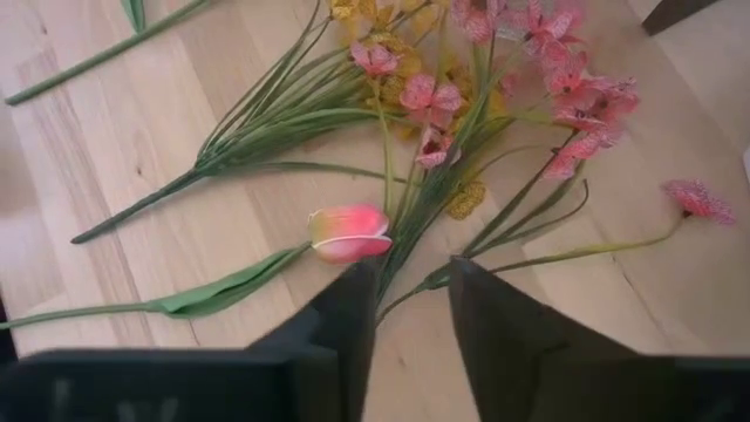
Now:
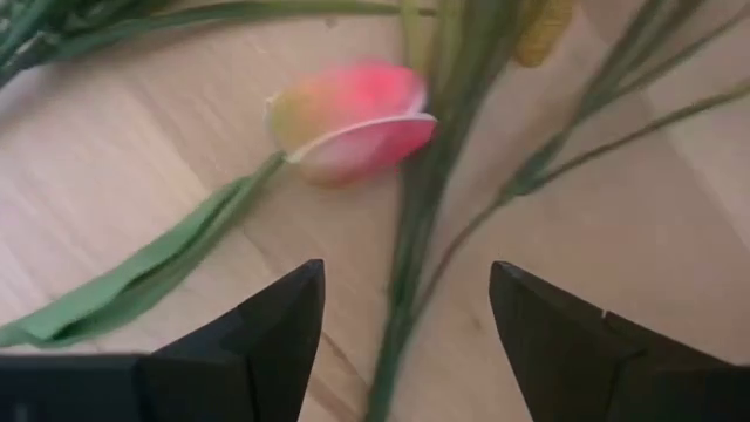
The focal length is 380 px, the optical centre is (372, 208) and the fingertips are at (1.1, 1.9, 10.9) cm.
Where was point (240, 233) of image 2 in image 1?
[281, 278]
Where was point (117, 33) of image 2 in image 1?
[249, 167]
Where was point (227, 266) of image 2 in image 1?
[270, 295]
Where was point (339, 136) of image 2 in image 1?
[339, 240]
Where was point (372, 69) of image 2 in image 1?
[363, 209]
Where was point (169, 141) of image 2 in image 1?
[259, 223]
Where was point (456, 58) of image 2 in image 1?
[413, 208]
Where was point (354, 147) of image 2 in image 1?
[345, 246]
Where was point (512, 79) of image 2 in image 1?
[446, 225]
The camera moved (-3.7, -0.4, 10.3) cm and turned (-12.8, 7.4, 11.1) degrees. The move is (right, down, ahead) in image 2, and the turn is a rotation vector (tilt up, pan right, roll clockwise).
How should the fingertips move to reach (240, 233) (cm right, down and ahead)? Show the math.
Same point in image 1: (281, 278)
Lens distortion: small
Without the rotation = (281, 278) rotated by (12.8, -7.4, -11.1) degrees = (237, 215)
Disparity in y = 215 - 233 = -18 px
Pixels from centre = 215 - 208 = 7 px
Depth = (focal length · move down - pixels from centre · move ahead) / disparity = (380 · (-0.4) - 7 · 10.3) / (-18) = (-152 - 72.1) / (-18) = -224.1 / (-18) = 12.4 cm
Right of the camera = (x - centre x) · depth / focal length = (240 - 372) · 12.4 / 380 = -4.3 cm
Down from the camera = (y - centre y) · depth / focal length = (233 - 208) · 12.4 / 380 = 0.8 cm
Offset = (right, down, depth) - fingertips = (-4.3, 0.8, 12.4) - (1.1, 1.9, 10.9) = (-5.4, -1.1, 1.5) cm
Between the fingers? no
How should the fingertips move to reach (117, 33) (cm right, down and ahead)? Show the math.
Same point in image 1: (249, 167)
Lens distortion: small
Without the rotation = (249, 167) rotated by (12.8, -7.4, -11.1) degrees = (170, 106)
Disparity in y = 106 - 33 = 73 px
Pixels from centre = 106 - 208 = -102 px
Depth = (focal length · move down - pixels from centre · move ahead) / disparity = (380 · (-0.4) - (-102) · 10.3) / 73 = (-152 - (-1050.6)) / 73 = 898.6 / 73 = 12.3 cm
Right of the camera ≈ -8.4 cm
Down from the camera ≈ -5.7 cm
Offset = (right, down, depth) - fingertips = (-8.4, -5.7, 12.3) - (1.1, 1.9, 10.9) = (-9.5, -7.6, 1.4) cm
Between the fingers? no
